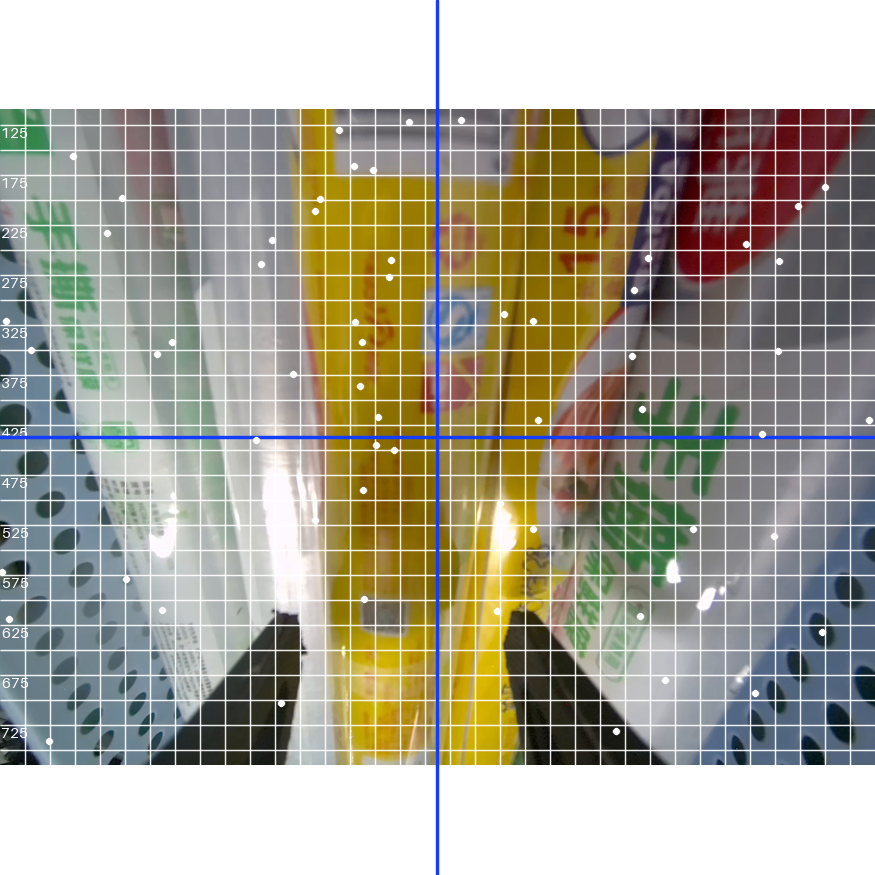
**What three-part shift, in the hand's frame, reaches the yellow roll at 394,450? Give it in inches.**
0.2 to the left, 2.1 up, 0.1 back

